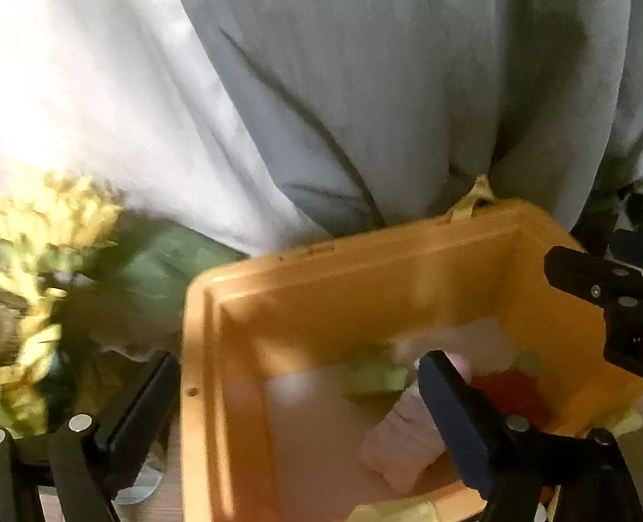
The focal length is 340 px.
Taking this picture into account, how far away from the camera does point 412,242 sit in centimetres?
24.6

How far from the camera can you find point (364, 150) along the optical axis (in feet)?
0.737

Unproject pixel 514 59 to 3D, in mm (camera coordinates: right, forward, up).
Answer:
(153, 195, 155)

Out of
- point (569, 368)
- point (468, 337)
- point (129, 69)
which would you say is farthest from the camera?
point (468, 337)

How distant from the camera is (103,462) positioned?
5.8cm

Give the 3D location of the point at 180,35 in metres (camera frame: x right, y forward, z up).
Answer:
(-0.101, 0.194, 0.169)

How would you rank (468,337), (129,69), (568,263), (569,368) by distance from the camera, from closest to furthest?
(568,263) < (129,69) < (569,368) < (468,337)

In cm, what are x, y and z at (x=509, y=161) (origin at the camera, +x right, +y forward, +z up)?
(16.4, 25.1, 8.5)

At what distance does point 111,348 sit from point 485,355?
0.324 meters

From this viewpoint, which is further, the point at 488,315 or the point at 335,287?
the point at 488,315

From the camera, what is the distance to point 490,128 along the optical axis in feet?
0.772

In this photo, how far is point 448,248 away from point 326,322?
0.115m

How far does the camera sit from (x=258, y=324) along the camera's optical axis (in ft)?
0.842

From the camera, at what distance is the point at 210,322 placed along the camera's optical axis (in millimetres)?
209

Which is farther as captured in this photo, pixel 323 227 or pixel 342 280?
pixel 323 227

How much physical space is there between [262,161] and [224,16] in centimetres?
13.6

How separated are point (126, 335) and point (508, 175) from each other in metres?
0.326

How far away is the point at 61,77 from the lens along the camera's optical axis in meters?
0.128

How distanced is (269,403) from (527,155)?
0.316 metres

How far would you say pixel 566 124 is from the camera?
190 mm

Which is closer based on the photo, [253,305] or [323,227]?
[253,305]

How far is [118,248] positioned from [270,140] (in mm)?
154

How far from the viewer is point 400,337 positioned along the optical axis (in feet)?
1.033
